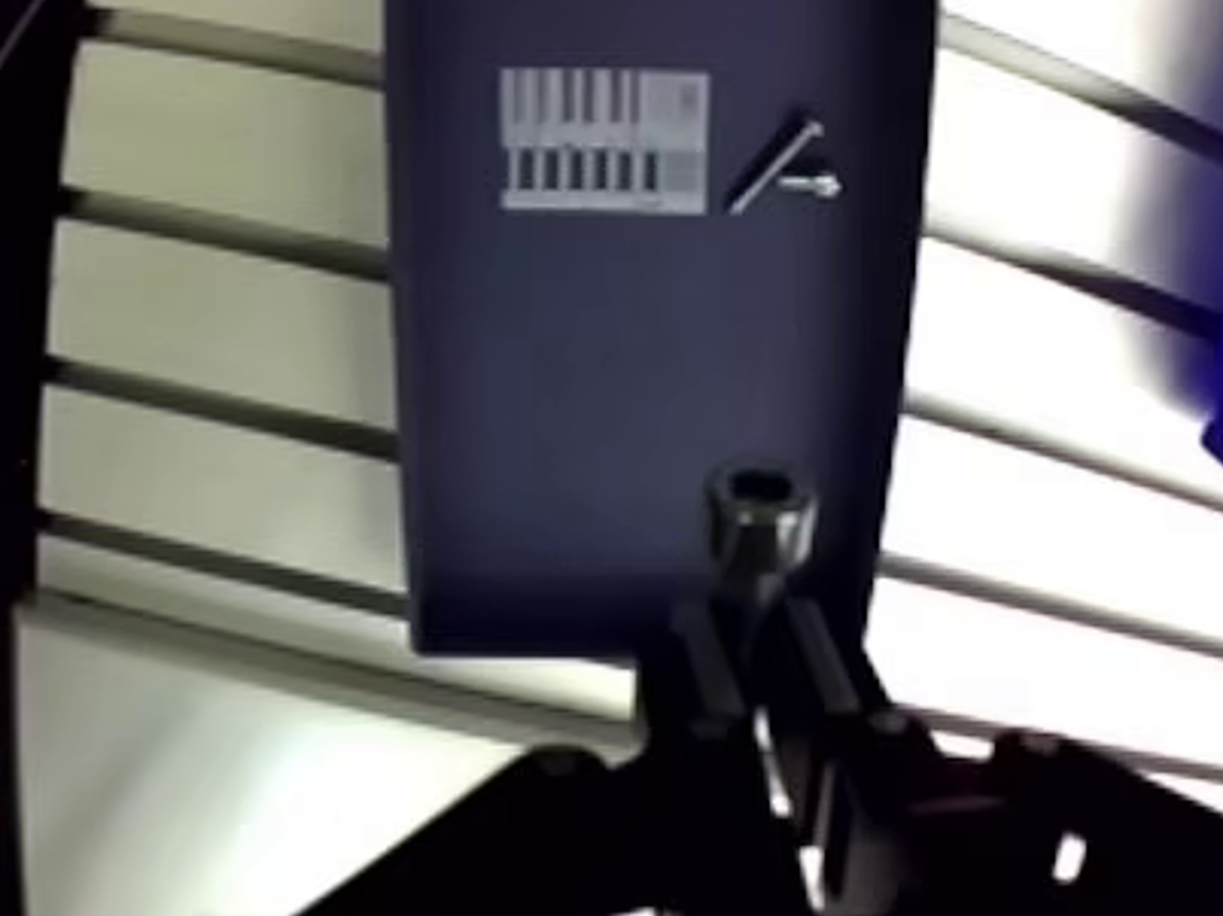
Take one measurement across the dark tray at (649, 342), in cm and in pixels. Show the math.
True size ≈ 12.7 cm
Opposite edges: (397, 302), (908, 302)
Apparent size = 908 − 397 = 511 px
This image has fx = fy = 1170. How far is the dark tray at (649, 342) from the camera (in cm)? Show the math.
Depth = focal length × true size ÷ apparent size = 1170 × 12.7 ÷ 511 = 29.1 cm
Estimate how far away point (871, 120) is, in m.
0.269
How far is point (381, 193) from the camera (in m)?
0.289
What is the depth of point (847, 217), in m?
0.282
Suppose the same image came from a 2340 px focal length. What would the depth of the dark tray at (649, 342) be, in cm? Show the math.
Depth = focal length × true size ÷ apparent size = 2340 × 12.7 ÷ 511 = 58.2 cm
